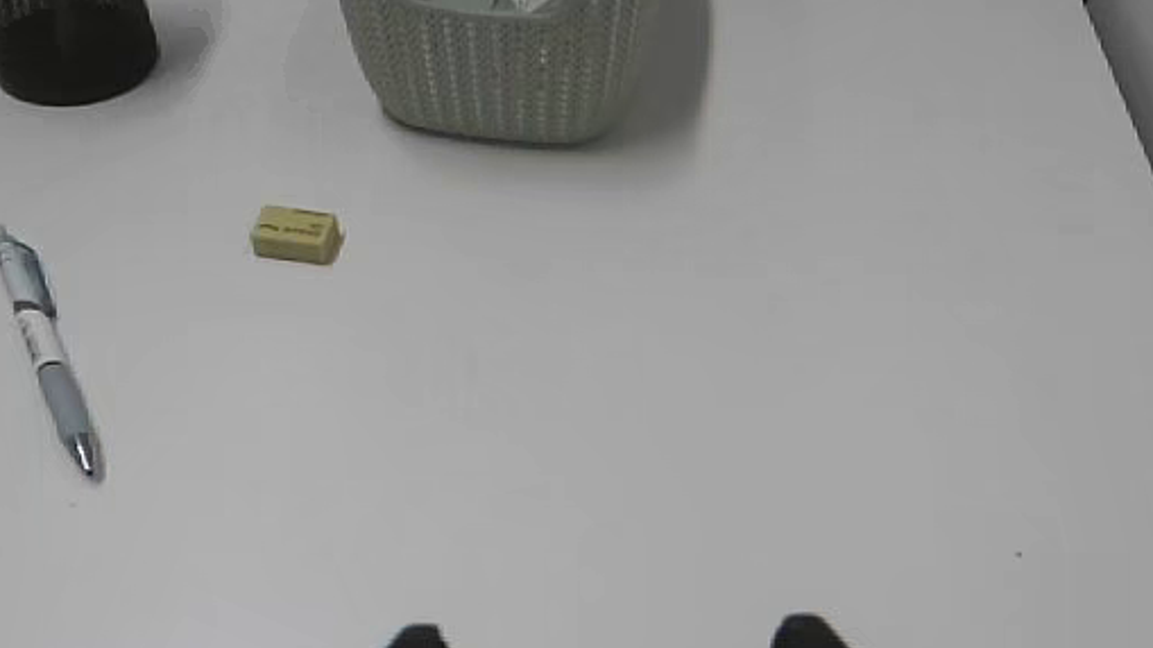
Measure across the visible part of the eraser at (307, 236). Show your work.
Real size ~ 3.6 cm
Edge pixels: (252, 229), (340, 241)
Apparent size = sqrt((340 - 252)**2 + (241 - 229)**2) = 89 px
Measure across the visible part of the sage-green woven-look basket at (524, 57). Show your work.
Real size ~ 12.8 cm
Edge pixels: (359, 57), (642, 57)
Apparent size = 642 - 359 = 283 px
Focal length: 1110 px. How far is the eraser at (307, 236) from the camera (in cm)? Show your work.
Depth = focal length * real size / apparent size = 1110 * 3.6 / 89 = 44.9 cm
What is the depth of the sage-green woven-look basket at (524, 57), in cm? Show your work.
Depth = focal length * real size / apparent size = 1110 * 12.8 / 283 = 50.2 cm
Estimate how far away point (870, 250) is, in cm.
50.0
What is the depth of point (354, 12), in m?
0.487
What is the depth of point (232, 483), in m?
0.401
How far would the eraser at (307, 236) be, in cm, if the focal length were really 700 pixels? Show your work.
Depth = focal length * real size / apparent size = 700 * 3.6 / 89 = 28.3 cm
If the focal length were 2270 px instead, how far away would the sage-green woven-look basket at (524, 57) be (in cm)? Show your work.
Depth = focal length * real size / apparent size = 2270 * 12.8 / 283 = 102.7 cm
